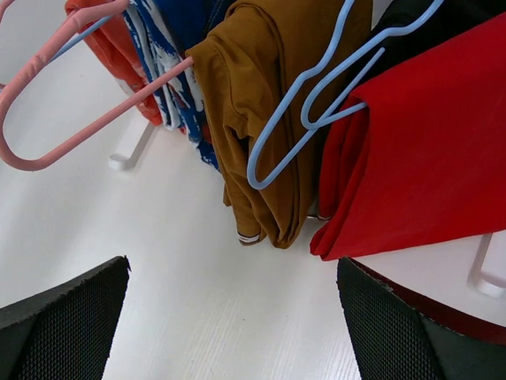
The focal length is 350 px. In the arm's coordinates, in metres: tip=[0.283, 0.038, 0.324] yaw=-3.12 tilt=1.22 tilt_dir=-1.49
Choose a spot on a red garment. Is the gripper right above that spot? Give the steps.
Red garment: at (422, 167)
Spot straight below the gripper: (269, 312)
Gap right in the picture ≈ 0.129 m
Gap up in the picture ≈ 0.090 m
Picture right, in the arm's axes = (cos(yaw), sin(yaw)) = (cos(-3.12), sin(-3.12)) = (-1.000, -0.022)
Picture up, in the arm's axes = (-sin(yaw), cos(yaw)) = (0.022, -1.000)
Move = gap right · picture right + gap up · picture up = 0.129 · (-1.000, -0.022) + 0.090 · (0.022, -1.000) = (-0.127, -0.093) m
Target = tip + move = (0.283, 0.038) + (-0.127, -0.093) = (0.156, -0.055) m
Distance to move = √((-0.127)² + (-0.093)²) = 0.157 m
Lined up (within 0.02 m)? 0.157 ≥ 0.02, so no
